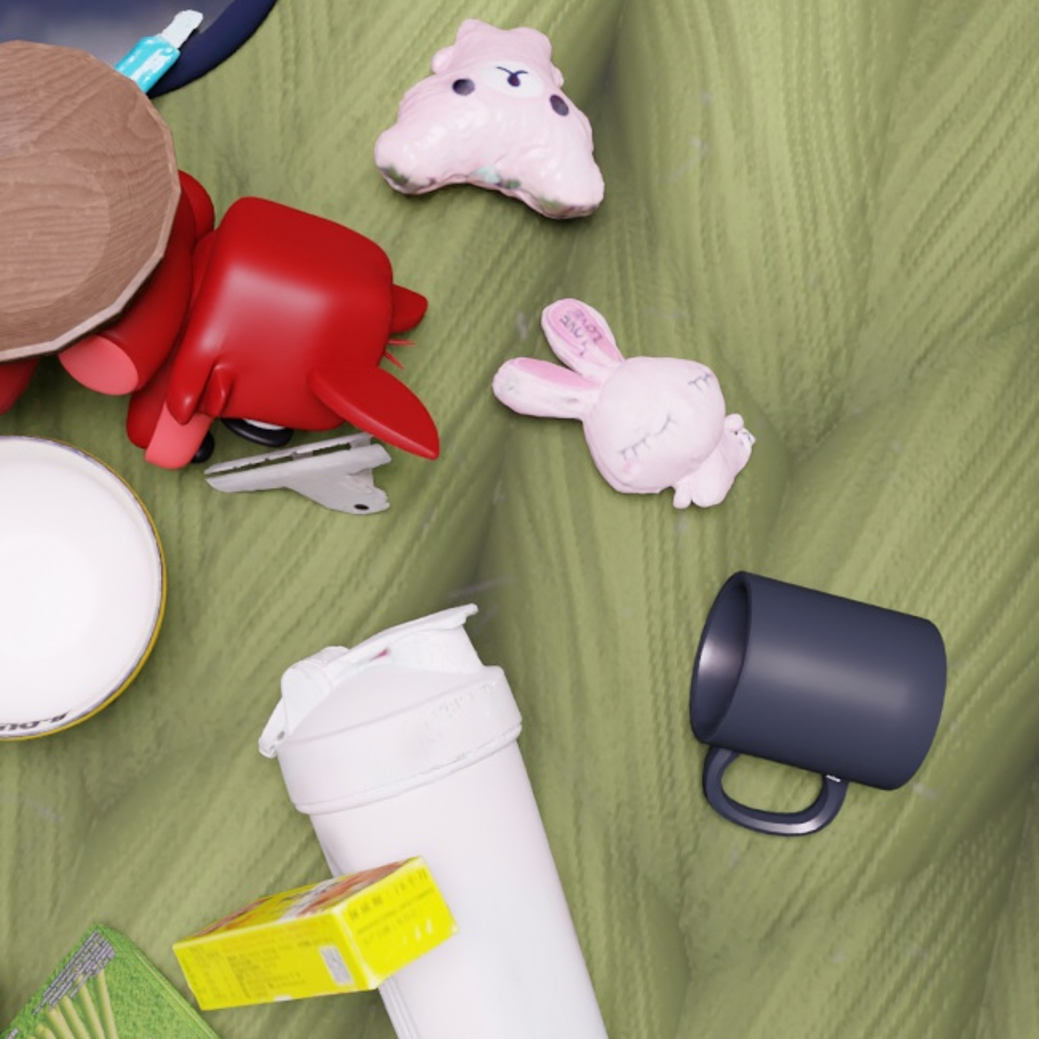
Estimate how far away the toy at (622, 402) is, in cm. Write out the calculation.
Edge pixels: (542, 311), (746, 465)
True size ≈ 10.8 cm
Size in pixels = √((746 − 542)² + (465 − 311)²) = 256 px
Focal length ≈ 1460 px
Distance from the camera = focal length × true size ÷ size in pixels = 1460 × 10.8 ÷ 256 = 61.6 cm
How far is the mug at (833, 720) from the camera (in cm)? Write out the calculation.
Edge pixels: (776, 579), (776, 835)
True size ≈ 10.4 cm
Size in pixels = 835 − 579 = 256 px
Distance from the camera = focal length × true size ÷ size in pixels = 1460 × 10.4 ÷ 256 = 59.3 cm
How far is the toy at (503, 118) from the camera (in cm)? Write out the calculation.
Edge pixels: (374, 144), (594, 144)
True size ≈ 9.5 cm
Size in pixels = 594 − 374 = 220 px
Distance from the camera = focal length × true size ÷ size in pixels = 1460 × 9.5 ÷ 220 = 63.0 cm
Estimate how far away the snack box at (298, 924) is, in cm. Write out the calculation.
Edge pixels: (184, 978), (448, 907)
True size ≈ 9.9 cm
Size in pixels = √((448 − 184)² + (978 − 907)²) = 273 px
Distance from the camera = focal length × true size ÷ size in pixels = 1460 × 9.9 ÷ 273 = 52.9 cm
